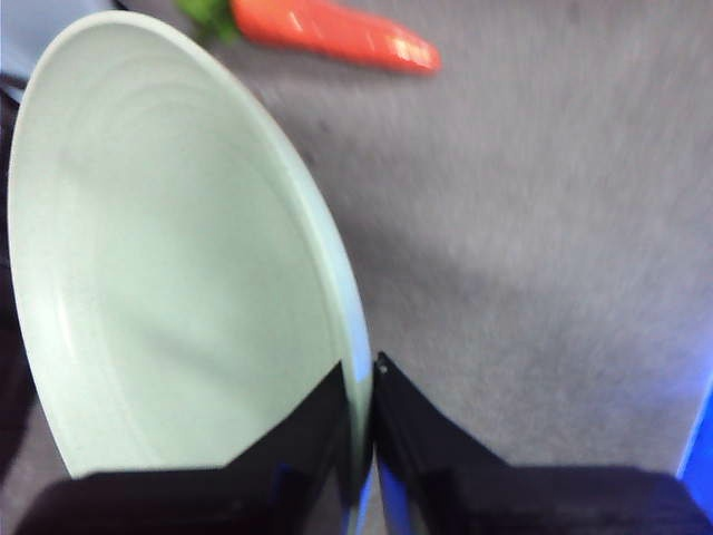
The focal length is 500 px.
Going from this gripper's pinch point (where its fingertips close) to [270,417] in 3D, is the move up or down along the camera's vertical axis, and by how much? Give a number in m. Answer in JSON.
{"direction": "down", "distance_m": 0.024}

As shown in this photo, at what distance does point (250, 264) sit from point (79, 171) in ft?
0.297

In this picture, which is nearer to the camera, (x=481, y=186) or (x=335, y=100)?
(x=481, y=186)

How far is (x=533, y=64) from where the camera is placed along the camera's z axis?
0.304 m

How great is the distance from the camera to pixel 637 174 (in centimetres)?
28.0

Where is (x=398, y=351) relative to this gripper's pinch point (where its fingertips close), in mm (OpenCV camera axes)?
(20, 23, 168)

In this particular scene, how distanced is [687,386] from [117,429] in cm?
27.2

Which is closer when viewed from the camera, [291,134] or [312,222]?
[312,222]

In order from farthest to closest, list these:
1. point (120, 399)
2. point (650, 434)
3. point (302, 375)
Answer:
point (650, 434)
point (120, 399)
point (302, 375)

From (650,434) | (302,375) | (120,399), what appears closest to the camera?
(302,375)

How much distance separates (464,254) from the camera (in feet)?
0.978

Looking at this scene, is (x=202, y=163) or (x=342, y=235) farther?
(x=342, y=235)

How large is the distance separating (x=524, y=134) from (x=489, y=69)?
0.048m

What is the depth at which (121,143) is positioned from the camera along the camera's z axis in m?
0.188

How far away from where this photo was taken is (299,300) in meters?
0.153

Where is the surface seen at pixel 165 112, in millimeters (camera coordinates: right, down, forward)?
(-66, -52, 169)

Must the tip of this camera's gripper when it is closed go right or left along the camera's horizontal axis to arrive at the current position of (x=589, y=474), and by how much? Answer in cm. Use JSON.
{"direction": "right", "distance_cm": 2.5}

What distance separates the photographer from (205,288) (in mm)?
188

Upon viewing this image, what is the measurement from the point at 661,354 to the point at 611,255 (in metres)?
0.057

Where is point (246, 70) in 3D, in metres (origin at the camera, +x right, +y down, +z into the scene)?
(-0.084, -0.141, 0.362)

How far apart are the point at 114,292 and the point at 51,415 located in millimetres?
57

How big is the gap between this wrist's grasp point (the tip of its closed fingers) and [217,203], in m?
0.080

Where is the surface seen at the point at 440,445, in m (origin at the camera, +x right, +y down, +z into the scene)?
(0.013, 0.030, 0.085)

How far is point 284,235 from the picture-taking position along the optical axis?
150 millimetres

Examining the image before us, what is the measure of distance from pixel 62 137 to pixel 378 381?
0.162m

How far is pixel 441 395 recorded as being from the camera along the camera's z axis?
0.949 feet

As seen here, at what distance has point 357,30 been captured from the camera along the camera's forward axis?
317mm
